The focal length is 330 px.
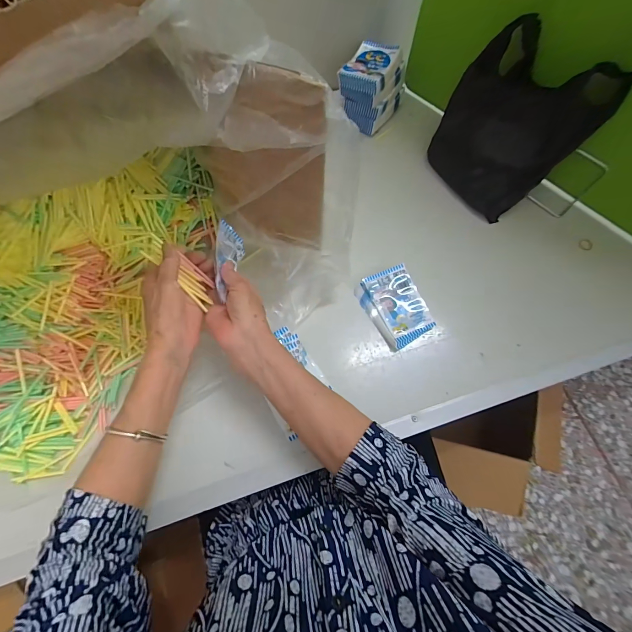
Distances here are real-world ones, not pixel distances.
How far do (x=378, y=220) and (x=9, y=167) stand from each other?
1.903 feet

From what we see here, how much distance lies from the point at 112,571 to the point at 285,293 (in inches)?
12.92

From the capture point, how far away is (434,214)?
62.3 centimetres

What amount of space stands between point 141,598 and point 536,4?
78.3cm

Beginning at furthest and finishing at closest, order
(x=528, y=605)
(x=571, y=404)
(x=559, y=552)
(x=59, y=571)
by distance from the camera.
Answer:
(x=571, y=404), (x=559, y=552), (x=59, y=571), (x=528, y=605)

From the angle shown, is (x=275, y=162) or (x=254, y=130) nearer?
(x=254, y=130)

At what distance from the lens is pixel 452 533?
256mm

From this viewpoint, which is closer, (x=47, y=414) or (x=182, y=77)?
(x=182, y=77)

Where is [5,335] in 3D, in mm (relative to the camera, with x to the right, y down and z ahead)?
(-379, 24, 400)

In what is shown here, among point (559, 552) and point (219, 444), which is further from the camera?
point (559, 552)

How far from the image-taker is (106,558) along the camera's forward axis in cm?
28.5

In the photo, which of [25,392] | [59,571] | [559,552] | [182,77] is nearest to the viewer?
[182,77]

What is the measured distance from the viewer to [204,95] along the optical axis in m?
0.252

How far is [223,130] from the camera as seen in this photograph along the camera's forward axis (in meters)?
0.303

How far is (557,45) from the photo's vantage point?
41.4 centimetres

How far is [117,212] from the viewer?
18.19 inches

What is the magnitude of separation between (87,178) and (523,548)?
1.268 metres

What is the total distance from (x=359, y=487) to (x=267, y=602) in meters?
0.119

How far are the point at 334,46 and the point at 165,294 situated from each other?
1.905 feet

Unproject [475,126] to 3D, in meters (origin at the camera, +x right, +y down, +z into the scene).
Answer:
(0.249, -0.296, 0.512)

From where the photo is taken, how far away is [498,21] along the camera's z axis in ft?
1.507

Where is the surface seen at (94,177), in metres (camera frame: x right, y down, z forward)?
(-0.190, -0.119, 0.281)

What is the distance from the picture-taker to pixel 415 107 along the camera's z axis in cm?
60.4
